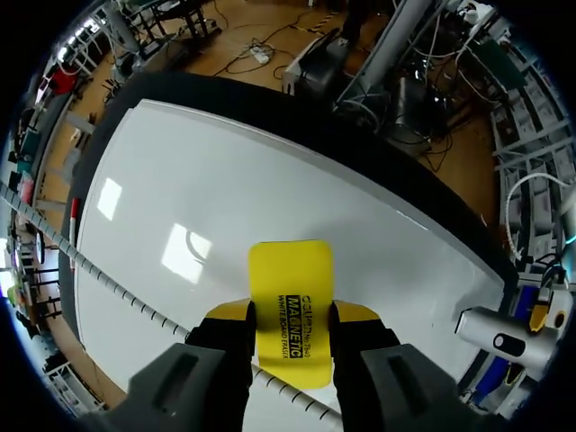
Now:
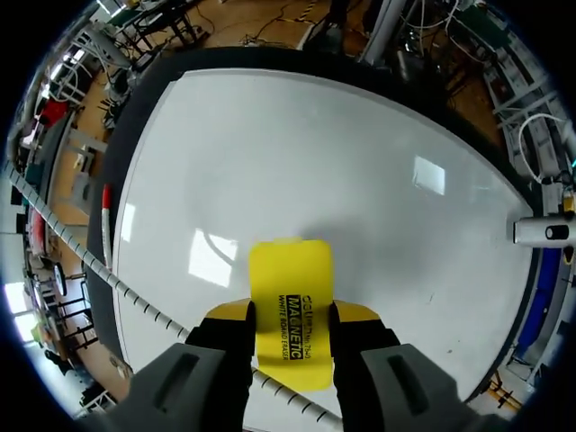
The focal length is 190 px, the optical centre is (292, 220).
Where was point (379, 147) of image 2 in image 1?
[277, 219]
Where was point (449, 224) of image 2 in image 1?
hidden
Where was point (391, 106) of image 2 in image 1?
[315, 165]
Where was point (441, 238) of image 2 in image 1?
hidden
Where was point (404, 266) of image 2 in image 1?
hidden
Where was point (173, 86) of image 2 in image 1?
[128, 115]
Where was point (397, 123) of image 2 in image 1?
[314, 189]
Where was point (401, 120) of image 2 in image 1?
[323, 184]
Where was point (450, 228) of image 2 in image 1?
hidden
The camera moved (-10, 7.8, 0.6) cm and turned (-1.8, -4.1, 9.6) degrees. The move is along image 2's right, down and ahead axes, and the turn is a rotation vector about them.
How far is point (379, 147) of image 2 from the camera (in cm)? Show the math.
Match in image 1: (277, 219)
Lens distortion: too large to triangulate
Estimated depth ~ 18.9 cm
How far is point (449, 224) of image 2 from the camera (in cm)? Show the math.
Match in image 1: hidden, so can't triangulate
Estimated depth ~ 18.2 cm
